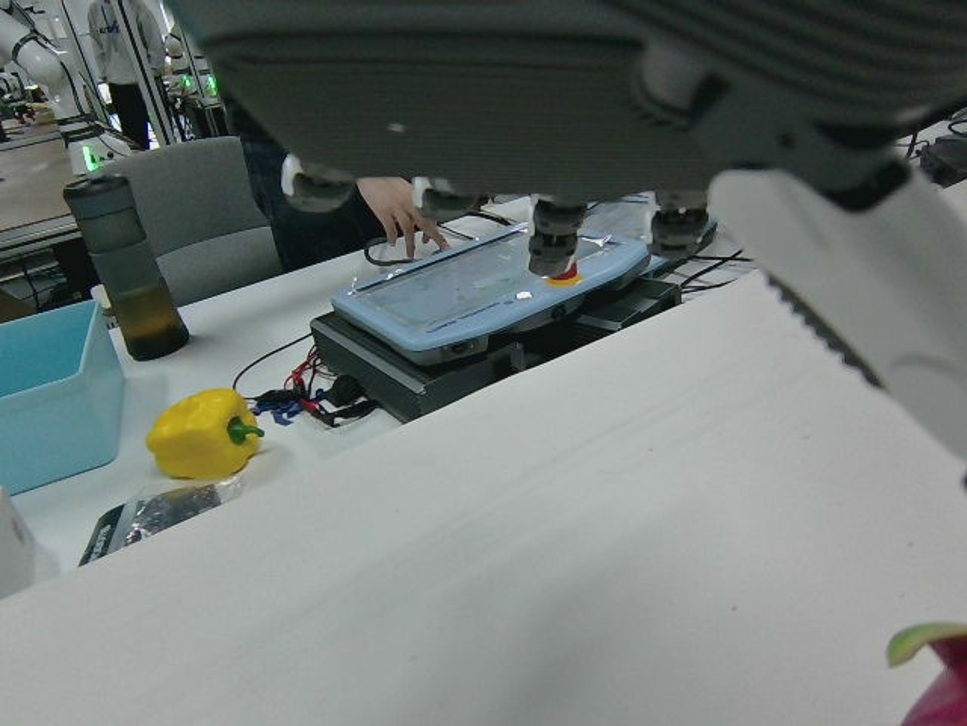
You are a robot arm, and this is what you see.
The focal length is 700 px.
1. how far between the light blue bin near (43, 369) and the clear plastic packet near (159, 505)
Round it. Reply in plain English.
Straight line: 39 cm.
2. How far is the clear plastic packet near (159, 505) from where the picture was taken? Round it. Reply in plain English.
It's 59 cm away.
